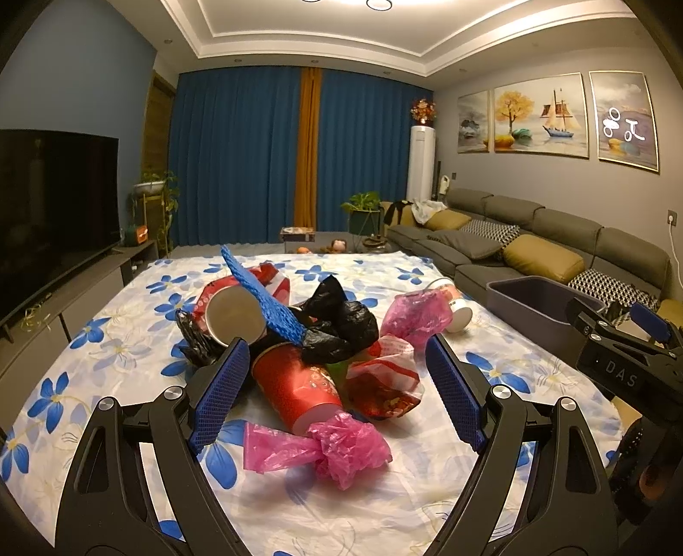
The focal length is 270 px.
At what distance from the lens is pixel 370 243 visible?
3.835 feet

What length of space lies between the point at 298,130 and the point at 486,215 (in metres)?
2.469

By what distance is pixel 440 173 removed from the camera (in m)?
3.338

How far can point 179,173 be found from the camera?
107.36 inches

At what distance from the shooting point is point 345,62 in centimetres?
249.8

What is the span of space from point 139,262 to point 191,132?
6.513ft

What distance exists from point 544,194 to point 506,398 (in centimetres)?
255.4

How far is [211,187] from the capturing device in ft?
9.574

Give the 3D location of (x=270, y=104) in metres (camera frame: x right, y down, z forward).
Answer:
(-0.898, -2.210, 2.733)

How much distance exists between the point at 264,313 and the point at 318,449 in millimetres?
126

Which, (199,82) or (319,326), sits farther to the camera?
(199,82)

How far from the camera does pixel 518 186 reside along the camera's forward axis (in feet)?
6.687

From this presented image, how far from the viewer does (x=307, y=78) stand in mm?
2710

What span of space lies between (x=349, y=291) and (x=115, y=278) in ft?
5.242

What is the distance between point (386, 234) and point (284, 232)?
1365 millimetres

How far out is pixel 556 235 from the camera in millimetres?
1499

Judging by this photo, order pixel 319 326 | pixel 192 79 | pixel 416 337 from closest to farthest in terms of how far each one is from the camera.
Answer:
pixel 319 326 < pixel 416 337 < pixel 192 79

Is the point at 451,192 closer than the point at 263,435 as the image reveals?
No

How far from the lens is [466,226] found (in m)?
2.299

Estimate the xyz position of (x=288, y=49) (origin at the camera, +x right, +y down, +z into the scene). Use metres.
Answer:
(-0.623, -2.693, 2.174)

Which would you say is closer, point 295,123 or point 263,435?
point 263,435

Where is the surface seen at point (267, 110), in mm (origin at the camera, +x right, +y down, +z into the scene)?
(-939, -2120, 2755)

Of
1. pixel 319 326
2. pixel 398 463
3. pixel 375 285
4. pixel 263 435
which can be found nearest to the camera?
pixel 263 435
